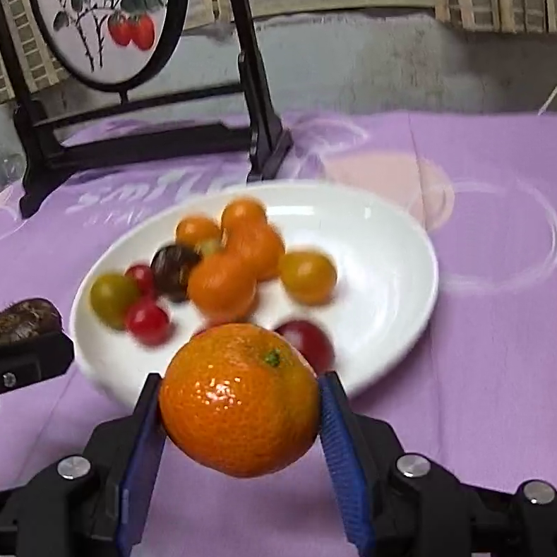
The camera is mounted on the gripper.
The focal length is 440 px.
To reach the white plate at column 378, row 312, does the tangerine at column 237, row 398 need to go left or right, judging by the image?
right
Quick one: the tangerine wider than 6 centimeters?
no
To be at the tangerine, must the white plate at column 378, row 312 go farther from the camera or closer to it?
closer
